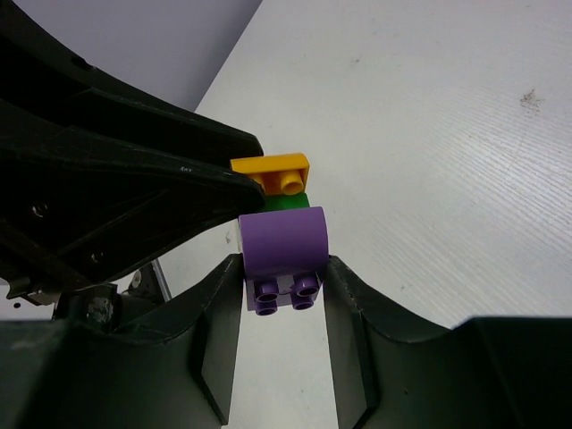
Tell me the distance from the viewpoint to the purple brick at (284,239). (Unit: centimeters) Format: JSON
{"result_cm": 12.9}
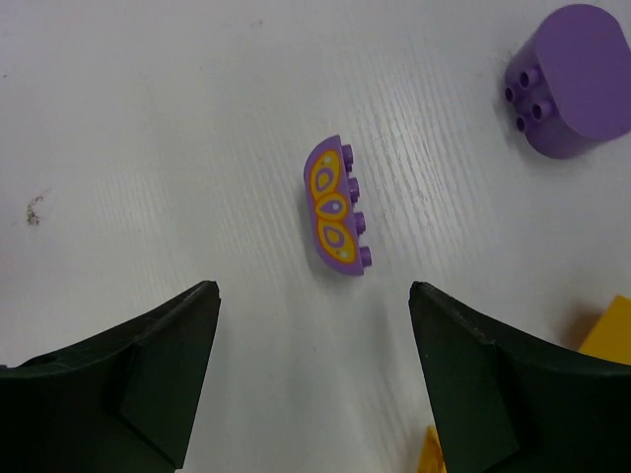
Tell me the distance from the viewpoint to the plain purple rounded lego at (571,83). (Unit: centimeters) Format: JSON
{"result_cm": 16.5}
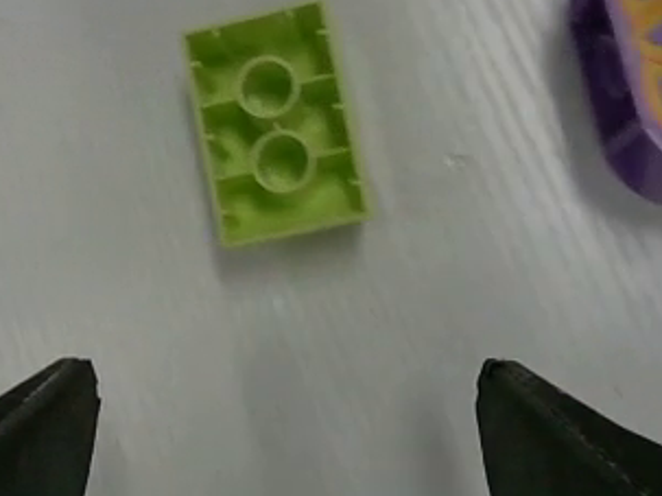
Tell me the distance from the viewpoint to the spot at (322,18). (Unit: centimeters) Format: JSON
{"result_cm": 17.6}
